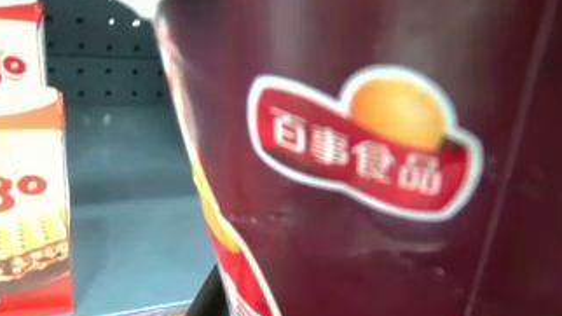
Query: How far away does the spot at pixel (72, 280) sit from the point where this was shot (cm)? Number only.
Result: 39.1
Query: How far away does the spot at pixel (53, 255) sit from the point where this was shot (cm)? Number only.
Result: 34.8
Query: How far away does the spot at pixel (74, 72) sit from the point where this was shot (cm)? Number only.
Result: 54.3
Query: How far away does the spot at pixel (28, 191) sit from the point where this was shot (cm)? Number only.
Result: 32.5
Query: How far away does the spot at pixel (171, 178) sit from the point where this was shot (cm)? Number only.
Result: 48.9
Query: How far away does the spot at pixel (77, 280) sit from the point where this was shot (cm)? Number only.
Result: 39.2
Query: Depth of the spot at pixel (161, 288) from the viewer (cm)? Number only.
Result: 39.2
